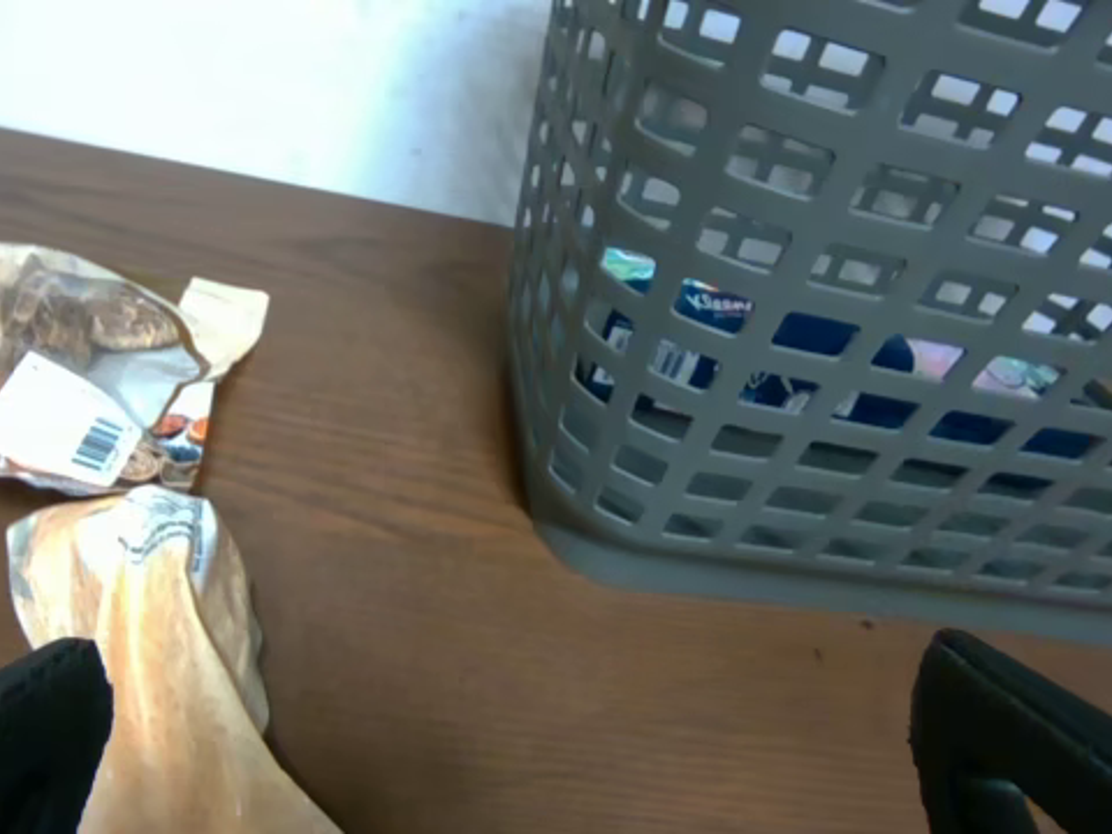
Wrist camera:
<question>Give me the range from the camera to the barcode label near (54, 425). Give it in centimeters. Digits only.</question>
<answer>27.1</answer>
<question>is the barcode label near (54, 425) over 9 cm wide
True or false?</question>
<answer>false</answer>
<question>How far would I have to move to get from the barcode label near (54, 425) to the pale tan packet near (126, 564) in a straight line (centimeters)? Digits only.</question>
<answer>8.5</answer>
